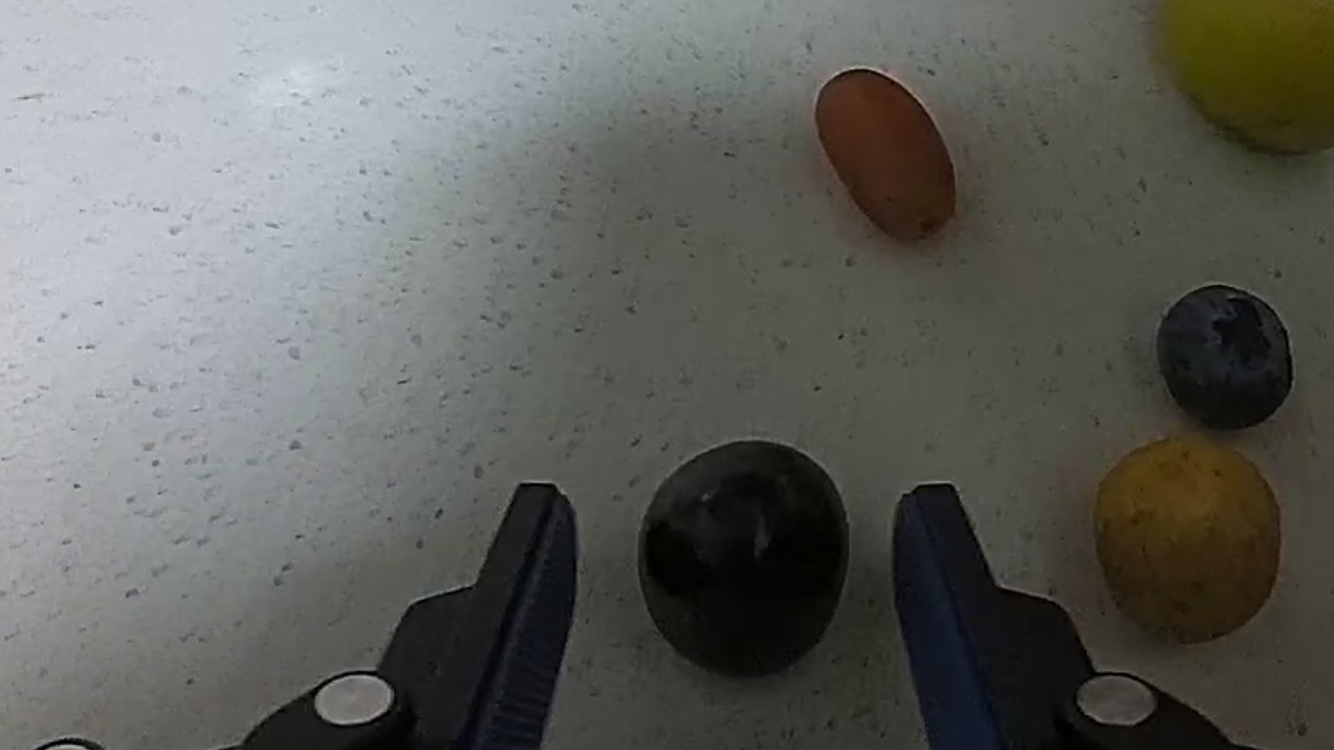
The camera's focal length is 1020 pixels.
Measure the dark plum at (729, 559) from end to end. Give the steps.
Real size ~ 2.5 cm
Edges: (637, 559), (848, 559)
Size in pixels = 848 - 637 = 211 px
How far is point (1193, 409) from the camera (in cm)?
13.8
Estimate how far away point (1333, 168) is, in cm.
16.9
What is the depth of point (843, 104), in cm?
15.6
